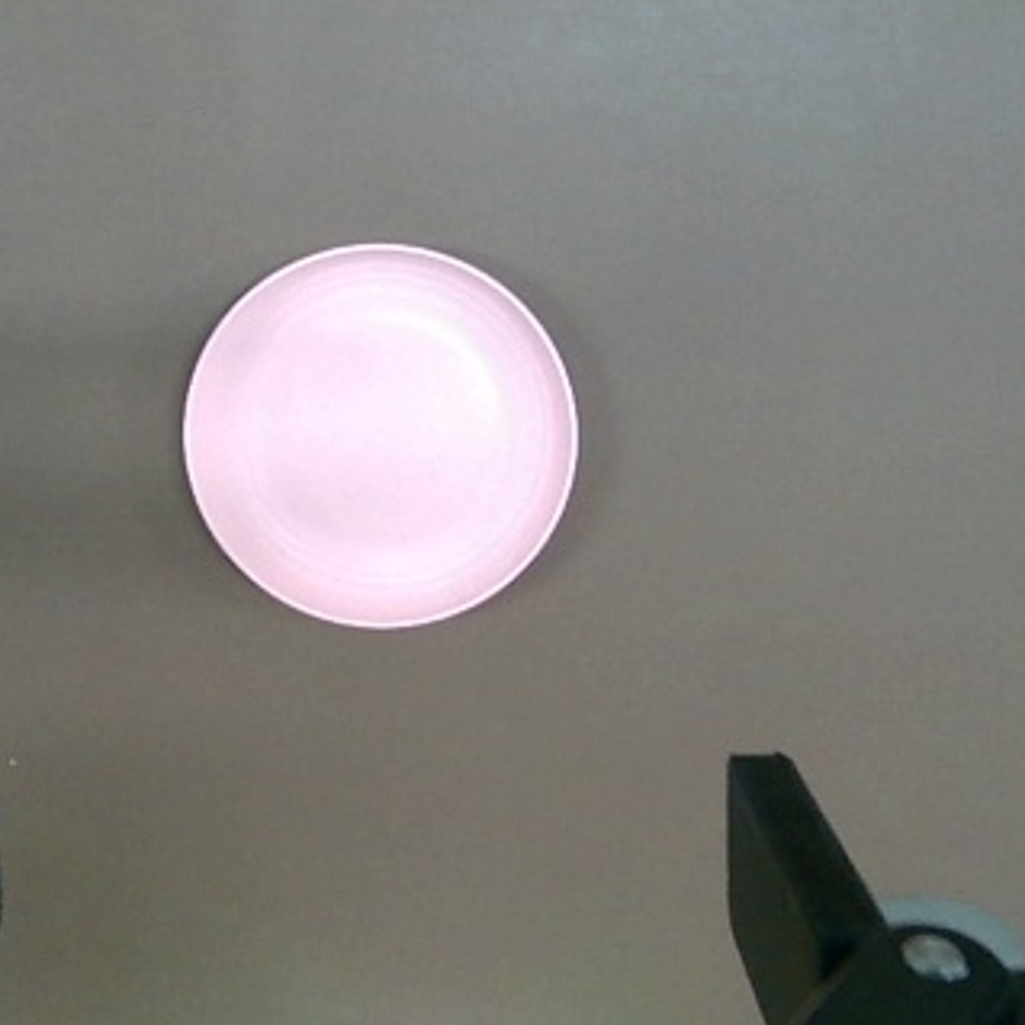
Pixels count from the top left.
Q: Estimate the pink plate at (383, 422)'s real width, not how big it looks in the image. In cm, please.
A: Approximately 19.7 centimeters.
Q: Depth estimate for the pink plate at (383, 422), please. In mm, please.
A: Approximately 638 millimeters.
